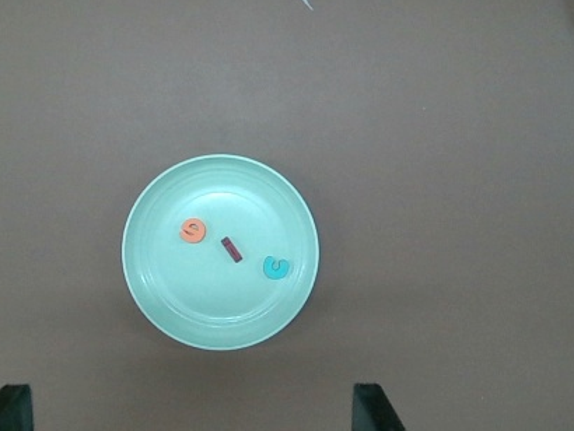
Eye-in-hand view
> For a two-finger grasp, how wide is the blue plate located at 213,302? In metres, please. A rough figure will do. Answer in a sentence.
The blue plate located at 213,302 is approximately 0.20 m in width.
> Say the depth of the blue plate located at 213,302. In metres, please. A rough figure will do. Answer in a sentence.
From where the picture was taken, the blue plate located at 213,302 is about 0.57 m away.
